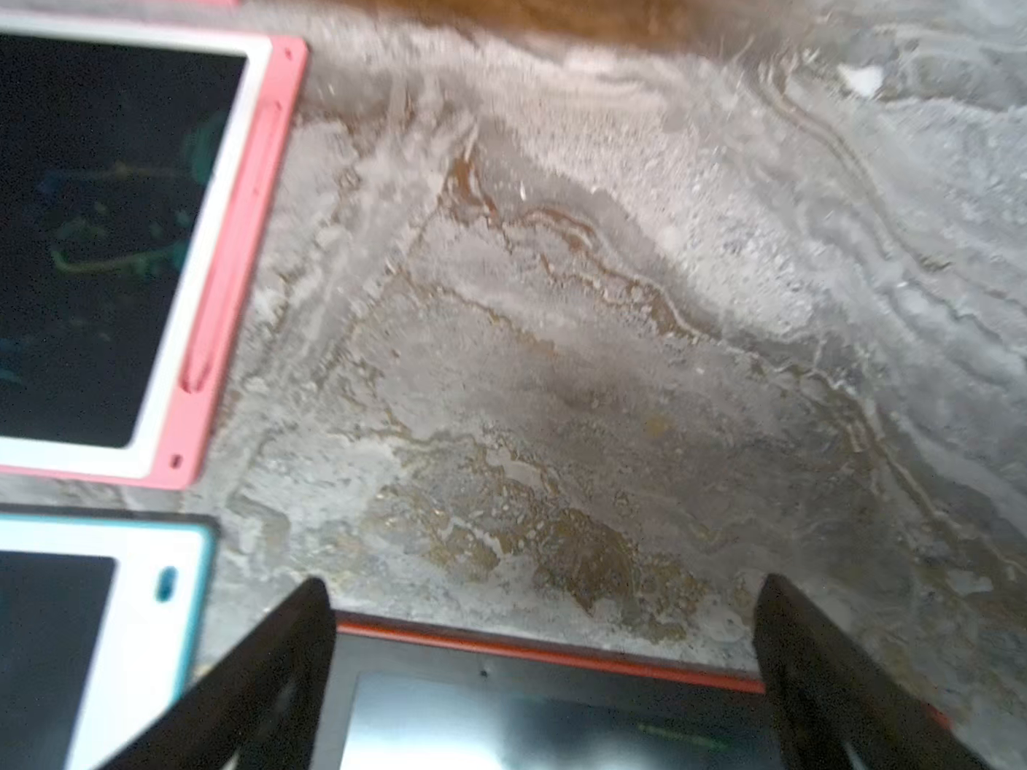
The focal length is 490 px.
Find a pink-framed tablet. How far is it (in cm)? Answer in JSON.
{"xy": [76, 154], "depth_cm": 21.5}
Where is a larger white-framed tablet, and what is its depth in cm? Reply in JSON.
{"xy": [33, 628], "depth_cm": 16.4}
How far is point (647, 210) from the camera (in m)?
0.217
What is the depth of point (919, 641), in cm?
17.2
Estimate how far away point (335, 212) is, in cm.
21.4
